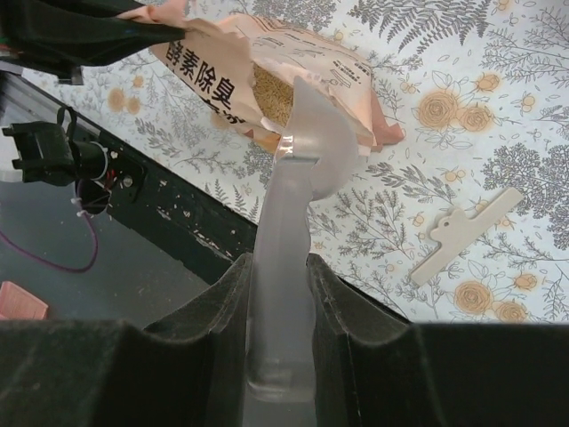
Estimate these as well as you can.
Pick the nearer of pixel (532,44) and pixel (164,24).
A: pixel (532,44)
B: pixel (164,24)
B
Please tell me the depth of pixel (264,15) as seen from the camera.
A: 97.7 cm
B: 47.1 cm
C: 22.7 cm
B
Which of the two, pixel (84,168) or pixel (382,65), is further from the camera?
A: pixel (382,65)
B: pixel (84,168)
B
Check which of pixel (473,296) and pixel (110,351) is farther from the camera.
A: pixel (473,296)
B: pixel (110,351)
A
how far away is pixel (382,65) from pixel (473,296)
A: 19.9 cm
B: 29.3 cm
B
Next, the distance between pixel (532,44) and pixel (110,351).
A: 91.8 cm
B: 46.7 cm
B
